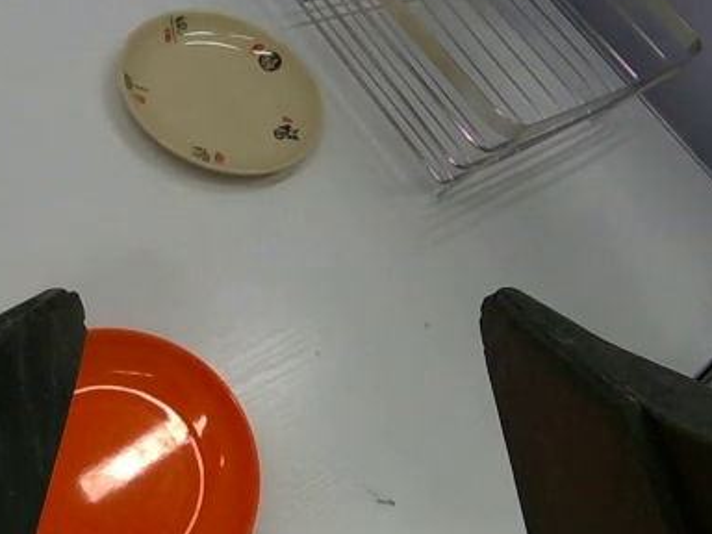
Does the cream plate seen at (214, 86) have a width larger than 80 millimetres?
Yes
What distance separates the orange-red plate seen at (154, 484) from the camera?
366 millimetres
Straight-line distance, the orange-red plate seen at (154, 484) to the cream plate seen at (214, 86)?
283 millimetres
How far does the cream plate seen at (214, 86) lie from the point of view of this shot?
529 millimetres
